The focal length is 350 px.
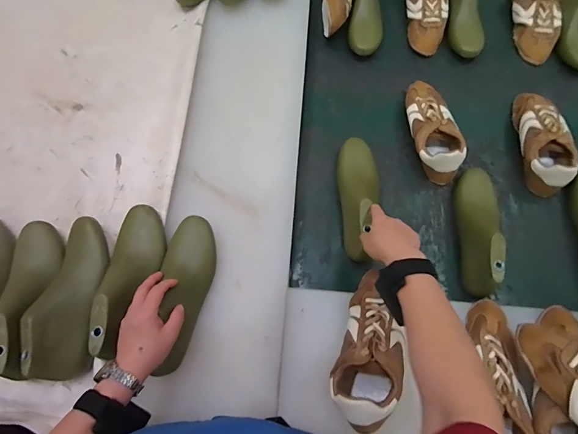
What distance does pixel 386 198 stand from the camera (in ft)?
2.34

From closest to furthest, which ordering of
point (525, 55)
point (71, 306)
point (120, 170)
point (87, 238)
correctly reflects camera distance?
point (71, 306) < point (87, 238) < point (120, 170) < point (525, 55)

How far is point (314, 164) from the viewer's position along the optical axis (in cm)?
70.7

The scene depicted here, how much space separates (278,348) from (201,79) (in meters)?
0.55

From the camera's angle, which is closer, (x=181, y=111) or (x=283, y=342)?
(x=283, y=342)

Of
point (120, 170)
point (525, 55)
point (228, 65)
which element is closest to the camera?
point (120, 170)

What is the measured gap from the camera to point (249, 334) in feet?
1.87

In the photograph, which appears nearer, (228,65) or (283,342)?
(283,342)

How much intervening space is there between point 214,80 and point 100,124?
250 mm

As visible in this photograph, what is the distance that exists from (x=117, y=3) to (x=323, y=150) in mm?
614

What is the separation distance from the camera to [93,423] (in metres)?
0.39

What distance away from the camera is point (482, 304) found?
559mm

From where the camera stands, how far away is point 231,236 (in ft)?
2.05

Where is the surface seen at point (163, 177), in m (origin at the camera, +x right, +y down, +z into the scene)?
(-0.234, -0.073, 0.658)

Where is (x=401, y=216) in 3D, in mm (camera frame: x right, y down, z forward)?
(222, -2, 697)

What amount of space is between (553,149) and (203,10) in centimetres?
80.3

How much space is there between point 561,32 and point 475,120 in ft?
1.08

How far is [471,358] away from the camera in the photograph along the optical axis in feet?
1.08

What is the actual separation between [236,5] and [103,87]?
13.96 inches

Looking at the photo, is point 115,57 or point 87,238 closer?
point 87,238

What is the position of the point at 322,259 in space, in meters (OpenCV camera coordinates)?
(0.063, 0.079, 0.659)

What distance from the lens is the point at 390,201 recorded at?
710 mm

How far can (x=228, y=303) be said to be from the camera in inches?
23.04
